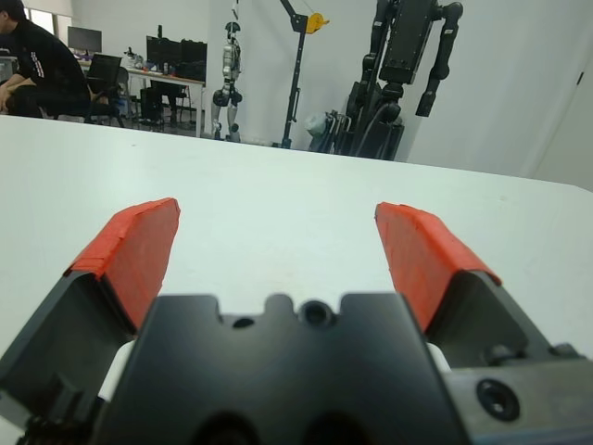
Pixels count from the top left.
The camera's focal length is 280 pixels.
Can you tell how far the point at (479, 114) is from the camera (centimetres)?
254.6 cm

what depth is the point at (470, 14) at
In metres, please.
2.233 m

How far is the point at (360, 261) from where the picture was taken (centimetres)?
25.0 cm

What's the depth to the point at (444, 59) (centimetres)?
180.0 cm

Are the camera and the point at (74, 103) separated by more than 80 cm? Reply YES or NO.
YES

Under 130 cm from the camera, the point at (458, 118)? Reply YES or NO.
NO

